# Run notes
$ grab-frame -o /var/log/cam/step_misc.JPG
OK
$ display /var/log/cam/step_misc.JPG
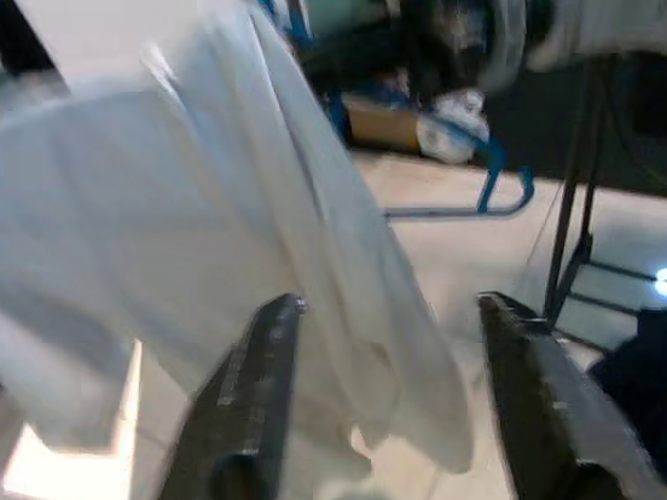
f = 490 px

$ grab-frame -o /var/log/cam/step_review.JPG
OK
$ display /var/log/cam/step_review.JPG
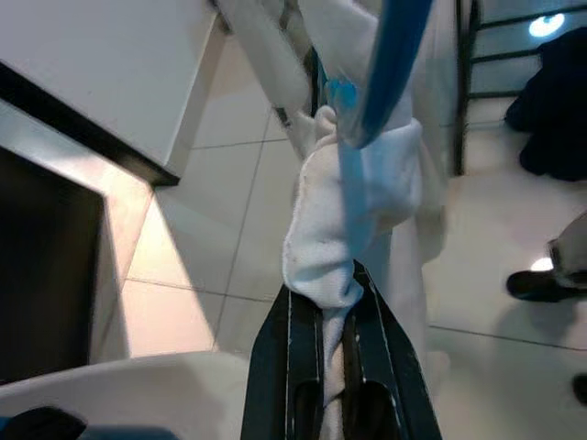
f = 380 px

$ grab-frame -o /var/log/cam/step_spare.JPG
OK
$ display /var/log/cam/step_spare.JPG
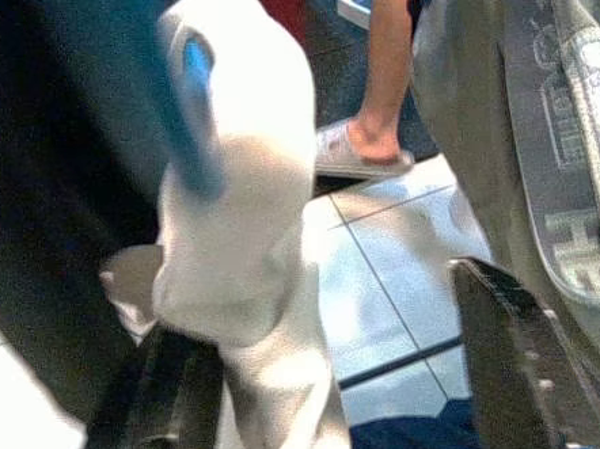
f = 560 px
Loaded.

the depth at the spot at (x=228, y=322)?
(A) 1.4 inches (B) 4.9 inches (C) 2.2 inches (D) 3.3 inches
(D)
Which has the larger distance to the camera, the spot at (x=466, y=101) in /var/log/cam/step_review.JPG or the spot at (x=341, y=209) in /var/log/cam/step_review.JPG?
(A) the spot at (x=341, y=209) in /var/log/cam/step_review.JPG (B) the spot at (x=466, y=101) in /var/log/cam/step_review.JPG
(B)
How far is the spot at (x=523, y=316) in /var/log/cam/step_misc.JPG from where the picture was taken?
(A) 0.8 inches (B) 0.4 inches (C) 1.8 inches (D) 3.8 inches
(D)
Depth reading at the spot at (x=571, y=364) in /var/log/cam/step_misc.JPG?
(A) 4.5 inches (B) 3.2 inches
(B)
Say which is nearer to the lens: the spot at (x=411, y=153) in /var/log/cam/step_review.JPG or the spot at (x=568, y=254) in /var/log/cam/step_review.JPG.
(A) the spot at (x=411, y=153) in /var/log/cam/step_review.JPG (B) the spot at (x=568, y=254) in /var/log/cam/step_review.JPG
(A)
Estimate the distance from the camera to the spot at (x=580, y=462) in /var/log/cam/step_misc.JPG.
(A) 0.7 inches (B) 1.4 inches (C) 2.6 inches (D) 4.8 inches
(C)
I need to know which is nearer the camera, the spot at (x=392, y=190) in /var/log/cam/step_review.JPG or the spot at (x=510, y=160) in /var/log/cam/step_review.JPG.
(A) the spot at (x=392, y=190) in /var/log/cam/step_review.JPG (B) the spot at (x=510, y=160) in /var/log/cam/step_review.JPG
(A)
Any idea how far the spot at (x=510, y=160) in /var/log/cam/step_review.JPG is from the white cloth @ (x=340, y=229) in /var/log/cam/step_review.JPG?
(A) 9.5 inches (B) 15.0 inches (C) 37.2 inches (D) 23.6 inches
(C)
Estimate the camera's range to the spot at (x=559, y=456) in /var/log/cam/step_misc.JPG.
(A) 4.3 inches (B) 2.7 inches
(B)
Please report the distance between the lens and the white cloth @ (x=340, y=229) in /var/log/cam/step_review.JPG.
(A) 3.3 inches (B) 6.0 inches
(A)
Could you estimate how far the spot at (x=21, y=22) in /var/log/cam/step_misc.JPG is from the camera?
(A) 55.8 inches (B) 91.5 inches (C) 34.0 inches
(C)
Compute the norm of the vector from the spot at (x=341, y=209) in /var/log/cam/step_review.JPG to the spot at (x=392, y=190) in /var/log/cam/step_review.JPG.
0.5 inches.
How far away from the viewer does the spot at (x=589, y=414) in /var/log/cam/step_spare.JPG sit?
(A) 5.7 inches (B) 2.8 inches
(B)
